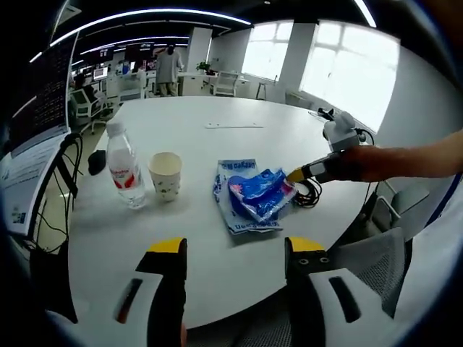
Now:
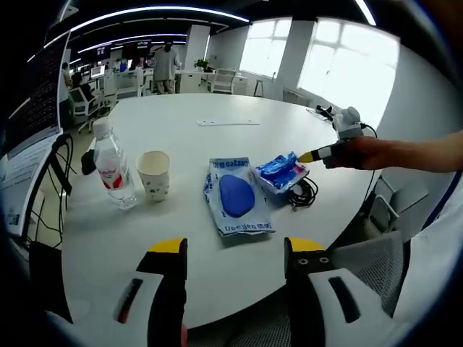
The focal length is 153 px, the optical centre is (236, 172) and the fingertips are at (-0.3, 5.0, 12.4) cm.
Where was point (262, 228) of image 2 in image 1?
[271, 226]
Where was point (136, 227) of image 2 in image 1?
[146, 226]
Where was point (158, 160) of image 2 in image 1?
[170, 161]
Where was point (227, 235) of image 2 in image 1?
[238, 233]
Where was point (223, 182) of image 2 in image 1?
[232, 183]
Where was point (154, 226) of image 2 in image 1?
[165, 225]
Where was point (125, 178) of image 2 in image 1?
[137, 178]
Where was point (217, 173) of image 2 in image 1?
[225, 174]
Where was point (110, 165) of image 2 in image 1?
[122, 165]
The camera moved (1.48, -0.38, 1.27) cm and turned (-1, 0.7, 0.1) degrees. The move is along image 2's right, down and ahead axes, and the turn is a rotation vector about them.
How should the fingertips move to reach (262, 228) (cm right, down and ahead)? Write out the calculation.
Match in image 1: (271, 226)
Lens distortion: small
Corrected for the turn = (271, 226) rotated by (1, -0.7, -0.1) degrees = (269, 223)
Shift in x = 269 - 262 = 7 px, too small to triangulate
Depth by eye: about 26.1 cm
Right of the camera: about 4.8 cm
Down from the camera: about 10.1 cm
From the fingertips = (right, down, depth) - fingertips = (4.8, 10.1, 26.1) - (-0.3, 5.0, 12.4) = (5.1, 5.1, 13.7) cm
Between the fingers? no
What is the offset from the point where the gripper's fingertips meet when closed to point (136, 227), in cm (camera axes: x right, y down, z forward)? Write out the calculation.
Match in image 1: (146, 226)
Lens distortion: too large to triangulate
Depth by eye: about 22.1 cm
Right of the camera: about -18.1 cm
Down from the camera: about 10.0 cm
From the fingertips = (right, down, depth) - fingertips = (-18.1, 10.0, 22.1) - (-0.3, 5.0, 12.4) = (-17.8, 5.0, 9.7) cm
Between the fingers? no
